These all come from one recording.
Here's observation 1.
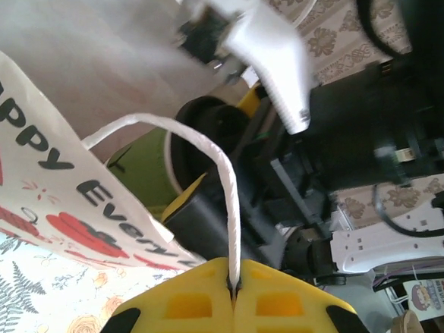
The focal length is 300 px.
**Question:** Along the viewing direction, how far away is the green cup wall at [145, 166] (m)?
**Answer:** The distance from the camera to the green cup wall at [145, 166] comes out to 0.194 m.

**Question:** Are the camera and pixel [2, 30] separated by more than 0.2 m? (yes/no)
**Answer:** yes

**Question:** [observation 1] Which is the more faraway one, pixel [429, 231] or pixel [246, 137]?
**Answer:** Given pixel [429, 231] and pixel [246, 137], the farther one from the lens is pixel [429, 231].

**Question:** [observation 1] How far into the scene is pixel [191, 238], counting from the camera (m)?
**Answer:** Measured from the camera, pixel [191, 238] is 0.153 m away.

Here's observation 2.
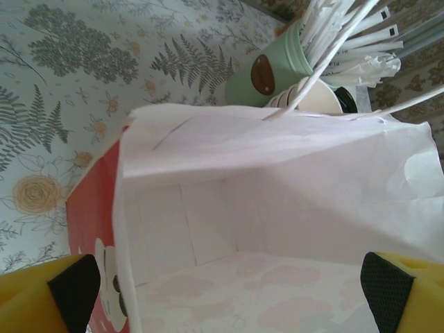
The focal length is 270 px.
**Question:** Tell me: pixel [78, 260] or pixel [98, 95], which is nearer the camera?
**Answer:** In the depth comparison of pixel [78, 260] and pixel [98, 95], the closer one is pixel [78, 260].

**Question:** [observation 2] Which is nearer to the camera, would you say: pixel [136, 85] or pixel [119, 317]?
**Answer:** Between pixel [136, 85] and pixel [119, 317], the one closer to the camera is pixel [119, 317].

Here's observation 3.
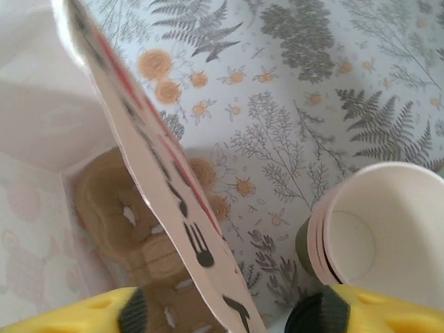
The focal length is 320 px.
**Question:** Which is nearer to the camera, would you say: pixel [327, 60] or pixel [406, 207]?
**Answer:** From the camera's viewpoint, the closer of pixel [327, 60] and pixel [406, 207] is pixel [406, 207].

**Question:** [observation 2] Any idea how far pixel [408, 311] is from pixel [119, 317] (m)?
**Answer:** As the crow flies, pixel [408, 311] to pixel [119, 317] is 0.107 m.

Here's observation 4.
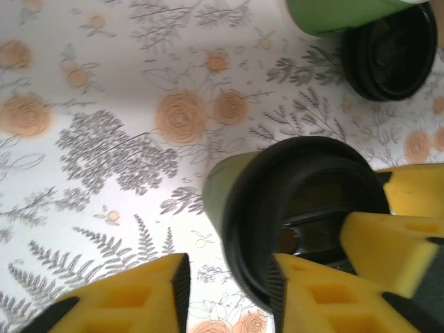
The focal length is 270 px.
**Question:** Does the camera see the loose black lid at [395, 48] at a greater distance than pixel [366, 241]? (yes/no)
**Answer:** yes

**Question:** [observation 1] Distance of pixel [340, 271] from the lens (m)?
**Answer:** Relative to the camera, pixel [340, 271] sits at a depth of 0.459 m.

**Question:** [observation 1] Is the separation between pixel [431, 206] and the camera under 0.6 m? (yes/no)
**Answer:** yes

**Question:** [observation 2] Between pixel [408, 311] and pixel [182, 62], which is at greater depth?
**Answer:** Of the two, pixel [408, 311] and pixel [182, 62], the farther is pixel [182, 62].

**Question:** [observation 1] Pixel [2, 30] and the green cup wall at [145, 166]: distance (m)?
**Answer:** The estimated distance from the green cup wall at [145, 166] to pixel [2, 30] is 0.317 m.

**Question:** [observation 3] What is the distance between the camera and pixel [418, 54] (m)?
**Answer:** From where the picture was taken, pixel [418, 54] is about 0.391 m away.

